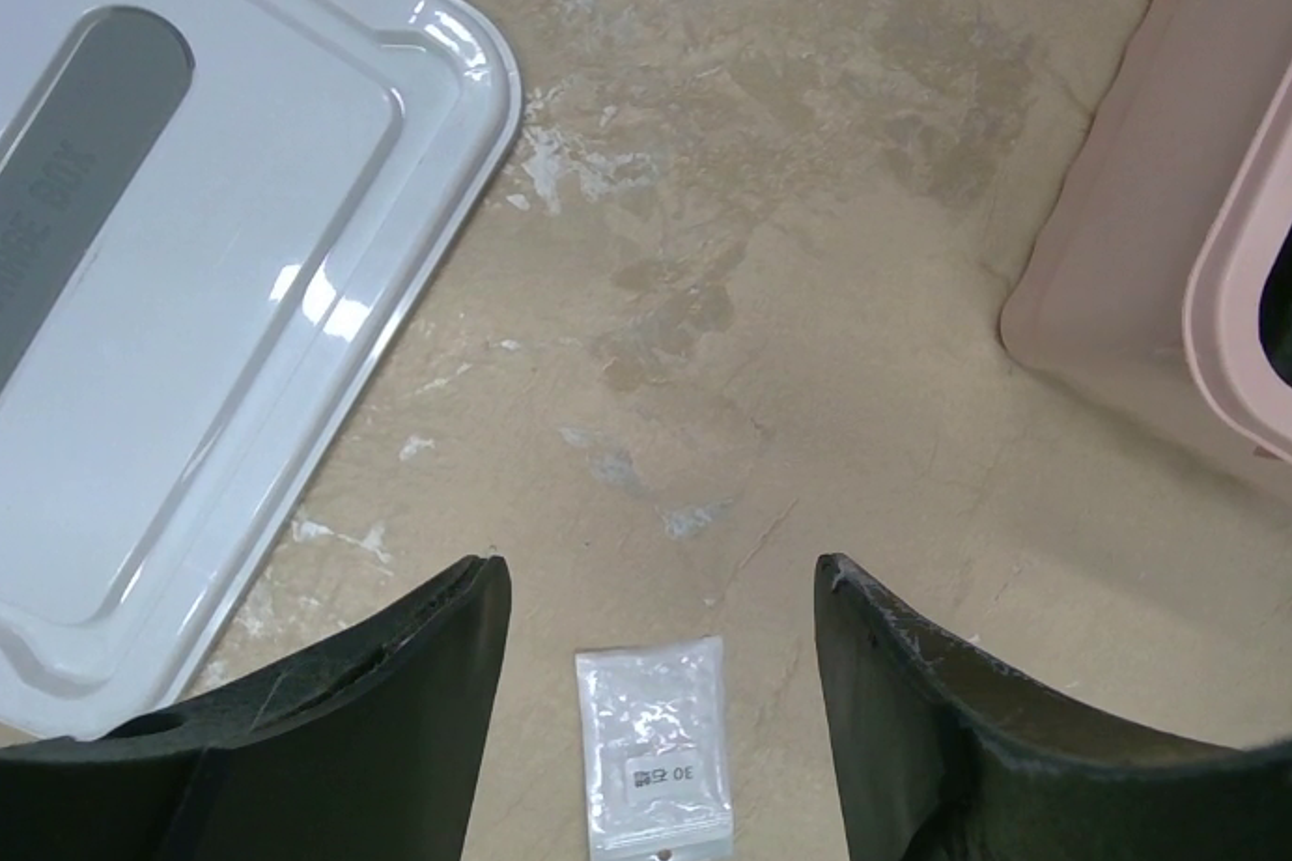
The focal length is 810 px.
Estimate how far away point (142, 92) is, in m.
0.258
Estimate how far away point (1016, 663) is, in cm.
35.1
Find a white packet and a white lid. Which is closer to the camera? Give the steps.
White packet: at (658, 789), depth ≈ 32.3 cm
White lid: at (86, 536), depth ≈ 26.8 cm
Comparison: 26.8 < 32.3
Closer: white lid
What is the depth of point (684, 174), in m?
0.306
